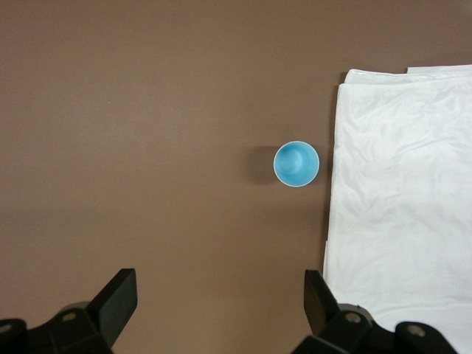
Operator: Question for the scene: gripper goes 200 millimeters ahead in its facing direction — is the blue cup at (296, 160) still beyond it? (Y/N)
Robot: Y
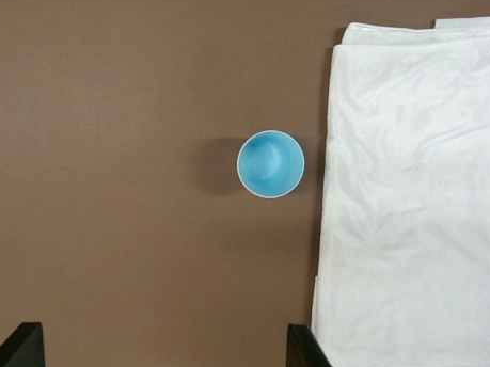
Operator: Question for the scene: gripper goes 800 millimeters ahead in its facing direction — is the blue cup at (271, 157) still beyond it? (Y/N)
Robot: N
